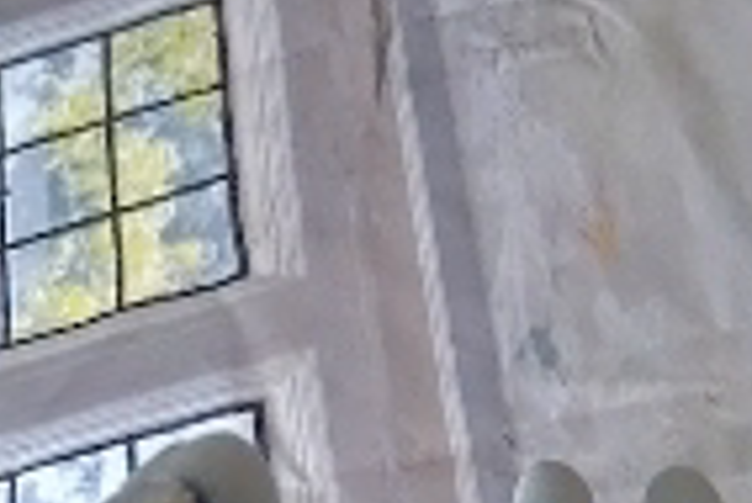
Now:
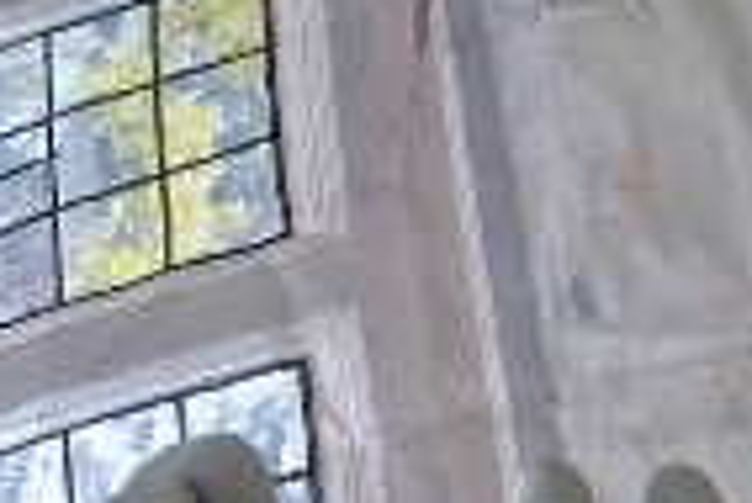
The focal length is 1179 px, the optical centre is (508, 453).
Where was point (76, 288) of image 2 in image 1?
[24, 328]
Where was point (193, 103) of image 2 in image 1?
[146, 140]
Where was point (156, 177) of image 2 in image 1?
[108, 215]
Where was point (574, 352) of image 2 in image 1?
[535, 398]
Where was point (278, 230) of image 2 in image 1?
[232, 270]
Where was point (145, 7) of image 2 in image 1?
[99, 42]
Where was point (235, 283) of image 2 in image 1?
[188, 324]
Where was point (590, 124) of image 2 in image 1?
[552, 171]
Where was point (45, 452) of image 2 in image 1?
out of view
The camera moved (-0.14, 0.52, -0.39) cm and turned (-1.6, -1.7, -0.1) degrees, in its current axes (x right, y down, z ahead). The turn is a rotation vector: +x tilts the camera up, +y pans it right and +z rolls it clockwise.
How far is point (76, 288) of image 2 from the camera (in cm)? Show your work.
Same point in image 1: (24, 328)
Lens distortion: small, but non-square pixels can throw off triangulation
Depth ~ 63.2 cm
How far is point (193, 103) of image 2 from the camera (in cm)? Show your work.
Same point in image 1: (146, 140)
Lens distortion: small, but non-square pixels can throw off triangulation
Depth ~ 64.3 cm
